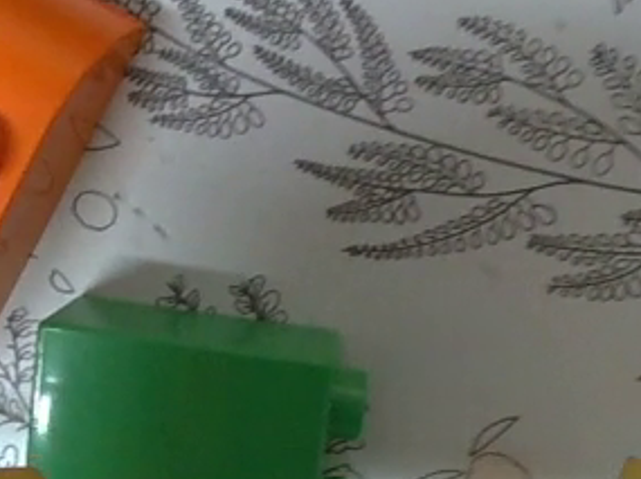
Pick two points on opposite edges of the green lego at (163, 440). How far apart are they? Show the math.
Real size: about 3.7 cm
Edges: (34, 423), (323, 463)
Size in the image = sqrt((323 - 34)^2 + (463 - 423)^2) = 292 px
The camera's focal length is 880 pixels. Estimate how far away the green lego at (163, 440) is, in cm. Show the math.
Depth = focal length * real size / size in the image = 880 * 3.7 / 292 = 11.2 cm
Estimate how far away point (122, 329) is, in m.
0.113
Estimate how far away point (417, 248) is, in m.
0.122
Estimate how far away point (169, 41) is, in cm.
12.2
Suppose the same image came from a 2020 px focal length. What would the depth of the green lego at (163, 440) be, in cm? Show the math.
Depth = focal length * real size / size in the image = 2020 * 3.7 / 292 = 25.6 cm
